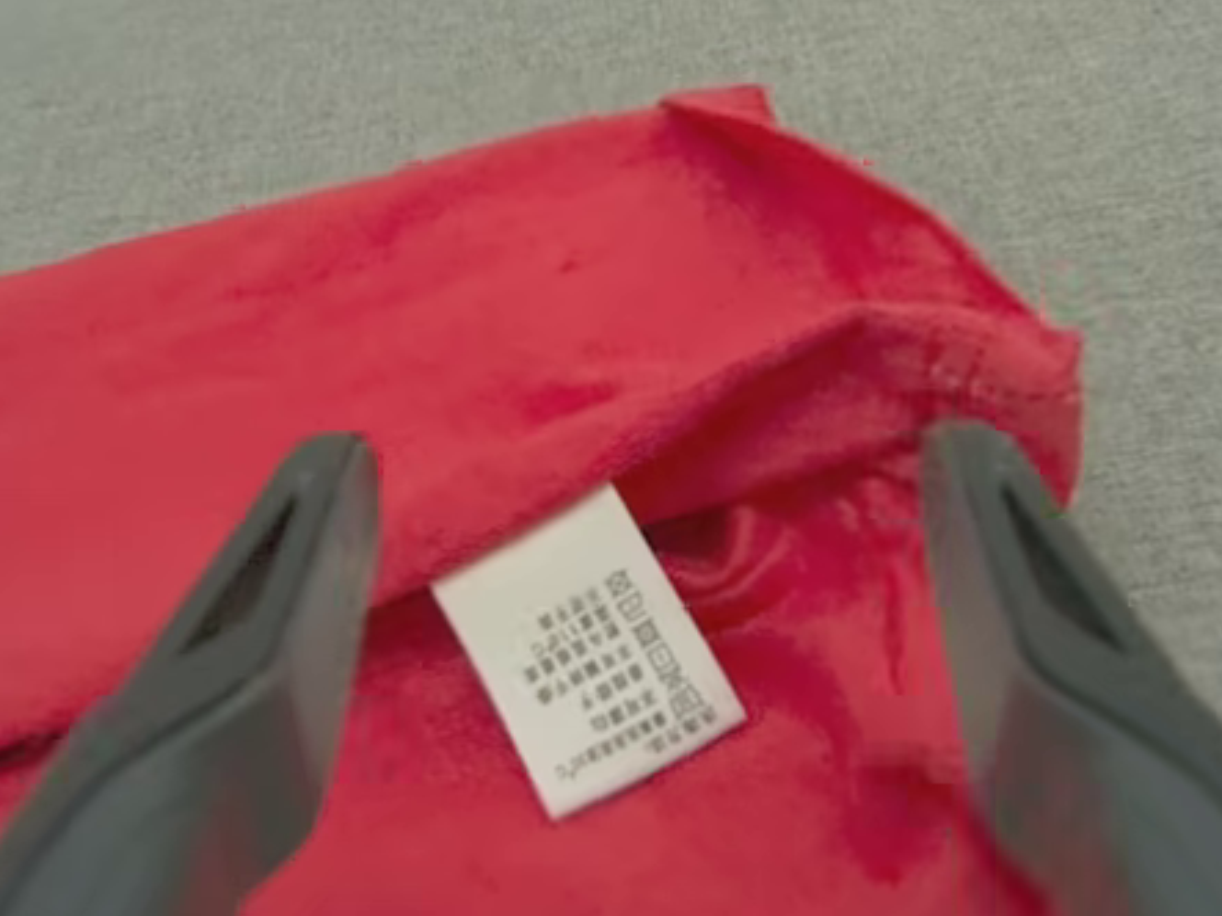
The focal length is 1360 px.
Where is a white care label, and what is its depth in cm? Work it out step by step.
Position in the image: (566, 616)
Endpoints: (519, 538), (653, 773)
Size in pixels = √((653 − 519)² + (773 − 538)²) = 271 px
Actual size ≈ 3.1 cm
Distance from the camera = focal length × actual size / size in pixels = 1360 × 3.1 / 271 = 15.6 cm
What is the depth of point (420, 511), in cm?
16.7
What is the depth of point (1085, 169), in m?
0.230
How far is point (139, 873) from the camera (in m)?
0.070
